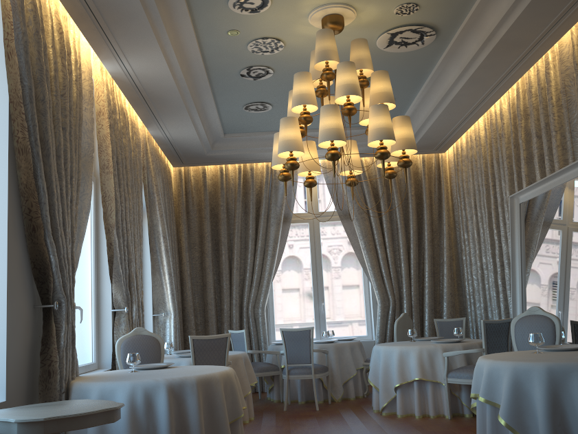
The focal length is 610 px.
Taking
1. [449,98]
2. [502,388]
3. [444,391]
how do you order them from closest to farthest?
[502,388], [444,391], [449,98]

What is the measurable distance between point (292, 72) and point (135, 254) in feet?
9.95

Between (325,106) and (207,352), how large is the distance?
9.70ft

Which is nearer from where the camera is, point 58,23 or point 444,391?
point 58,23

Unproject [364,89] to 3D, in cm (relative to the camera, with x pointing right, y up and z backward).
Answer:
(79, 134, -646)

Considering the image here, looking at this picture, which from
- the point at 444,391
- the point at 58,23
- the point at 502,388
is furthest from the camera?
the point at 444,391

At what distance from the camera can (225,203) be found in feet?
36.0

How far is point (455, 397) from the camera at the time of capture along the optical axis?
7.23 meters

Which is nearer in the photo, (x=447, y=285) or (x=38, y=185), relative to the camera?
(x=38, y=185)

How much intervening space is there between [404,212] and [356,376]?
11.1ft

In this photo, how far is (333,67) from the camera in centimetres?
615

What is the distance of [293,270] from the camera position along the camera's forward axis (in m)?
17.7

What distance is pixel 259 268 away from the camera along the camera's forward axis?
1070cm

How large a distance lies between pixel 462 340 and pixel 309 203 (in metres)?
4.72

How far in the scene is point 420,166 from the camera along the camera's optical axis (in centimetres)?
1120

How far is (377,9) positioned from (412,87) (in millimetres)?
2402

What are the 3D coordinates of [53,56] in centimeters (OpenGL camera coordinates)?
(-204, 139, -526)

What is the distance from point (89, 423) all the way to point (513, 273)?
575cm

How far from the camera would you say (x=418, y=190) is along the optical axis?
11290 mm

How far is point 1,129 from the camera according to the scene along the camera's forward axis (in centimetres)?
456

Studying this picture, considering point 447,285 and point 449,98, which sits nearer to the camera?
point 449,98

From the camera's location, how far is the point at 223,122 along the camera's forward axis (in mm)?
9534

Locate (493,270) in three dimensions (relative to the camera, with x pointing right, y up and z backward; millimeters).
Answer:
(3076, -810, -9266)
